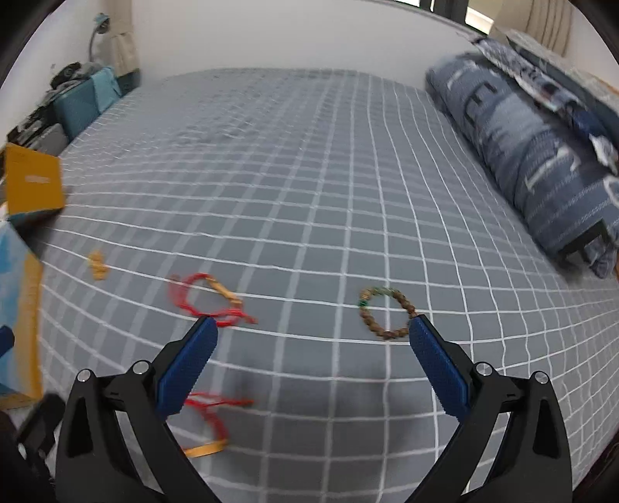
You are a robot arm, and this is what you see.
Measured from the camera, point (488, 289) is 0.250 m away.
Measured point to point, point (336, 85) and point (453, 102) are 0.413 m apart.
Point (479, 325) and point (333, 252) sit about 0.197 m from each other.
